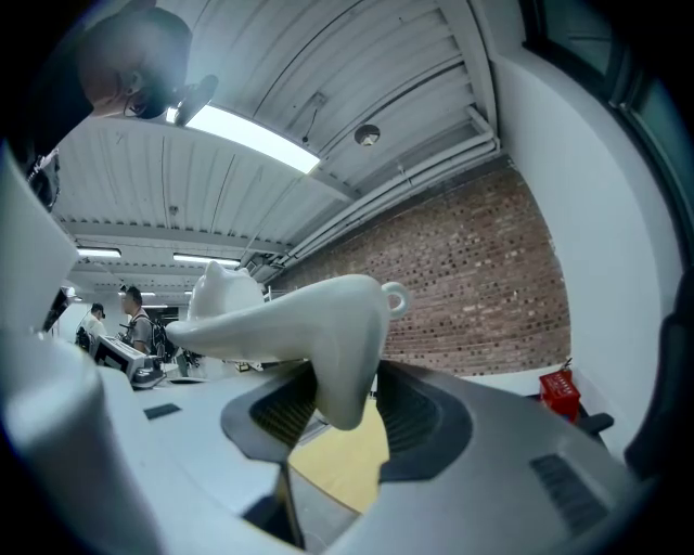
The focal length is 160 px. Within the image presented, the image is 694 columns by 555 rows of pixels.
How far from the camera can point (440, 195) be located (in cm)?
159.7

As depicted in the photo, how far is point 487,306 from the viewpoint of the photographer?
128.7 centimetres

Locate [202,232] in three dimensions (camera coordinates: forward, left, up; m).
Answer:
(2.035, 2.333, 0.749)

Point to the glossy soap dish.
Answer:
[287, 320]

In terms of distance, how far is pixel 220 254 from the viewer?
2855mm

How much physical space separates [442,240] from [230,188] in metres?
2.47

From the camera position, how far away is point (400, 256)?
1.92 meters

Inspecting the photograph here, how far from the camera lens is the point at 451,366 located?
4.764 ft

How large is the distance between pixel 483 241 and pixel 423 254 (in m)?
0.64

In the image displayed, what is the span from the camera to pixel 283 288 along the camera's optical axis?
377.1cm

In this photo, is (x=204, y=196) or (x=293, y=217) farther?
(x=293, y=217)

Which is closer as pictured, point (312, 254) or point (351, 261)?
point (351, 261)

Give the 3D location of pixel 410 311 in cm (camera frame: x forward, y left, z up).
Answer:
(181.1, -71.4, -37.4)

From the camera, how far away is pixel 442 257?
5.235 ft

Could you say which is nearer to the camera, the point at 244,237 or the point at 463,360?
the point at 463,360

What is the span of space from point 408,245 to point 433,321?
0.91m

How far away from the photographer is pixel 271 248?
2.92 metres

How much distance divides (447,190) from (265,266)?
348.7 centimetres
